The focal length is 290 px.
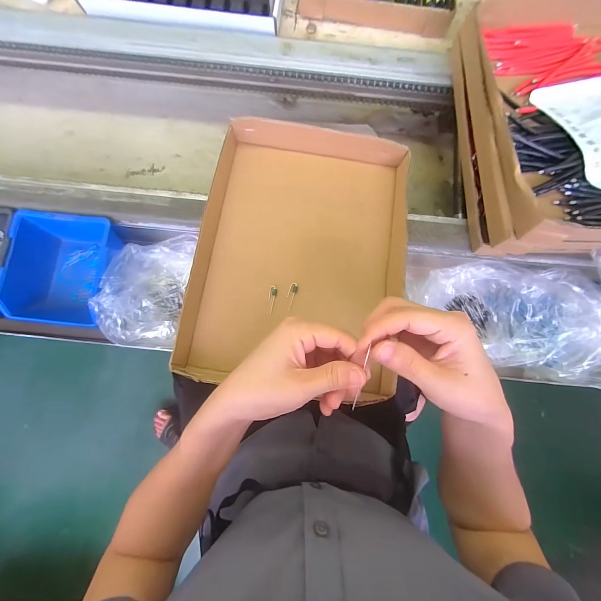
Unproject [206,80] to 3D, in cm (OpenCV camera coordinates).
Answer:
(-14.1, -33.2, 44.4)

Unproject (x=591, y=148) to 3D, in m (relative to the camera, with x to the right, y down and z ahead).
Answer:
(0.293, -0.152, 0.296)

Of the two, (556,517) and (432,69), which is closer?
(432,69)

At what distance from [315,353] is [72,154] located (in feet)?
1.810

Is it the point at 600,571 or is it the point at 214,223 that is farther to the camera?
the point at 600,571

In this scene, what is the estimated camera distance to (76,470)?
3.386 ft

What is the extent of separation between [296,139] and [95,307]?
320mm

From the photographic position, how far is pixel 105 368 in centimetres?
105.8

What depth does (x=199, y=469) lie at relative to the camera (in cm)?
24.5

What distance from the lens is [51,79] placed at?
51.4 centimetres

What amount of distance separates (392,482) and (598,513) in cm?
116.8

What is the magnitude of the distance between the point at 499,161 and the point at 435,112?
303 mm

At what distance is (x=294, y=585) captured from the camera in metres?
0.192

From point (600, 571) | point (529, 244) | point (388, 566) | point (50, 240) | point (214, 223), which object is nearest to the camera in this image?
point (388, 566)

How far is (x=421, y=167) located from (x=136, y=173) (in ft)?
1.611

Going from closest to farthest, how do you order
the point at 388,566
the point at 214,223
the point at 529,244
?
the point at 388,566
the point at 529,244
the point at 214,223

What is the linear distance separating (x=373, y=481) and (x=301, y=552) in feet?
0.667

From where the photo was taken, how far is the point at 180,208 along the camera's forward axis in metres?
0.382

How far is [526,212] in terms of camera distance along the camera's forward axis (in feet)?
0.919

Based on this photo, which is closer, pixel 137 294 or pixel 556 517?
pixel 137 294

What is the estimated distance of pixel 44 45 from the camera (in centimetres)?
41.4

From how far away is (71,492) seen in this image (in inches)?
40.18

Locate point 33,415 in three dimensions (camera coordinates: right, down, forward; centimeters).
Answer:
(-91.6, 39.5, 101.2)
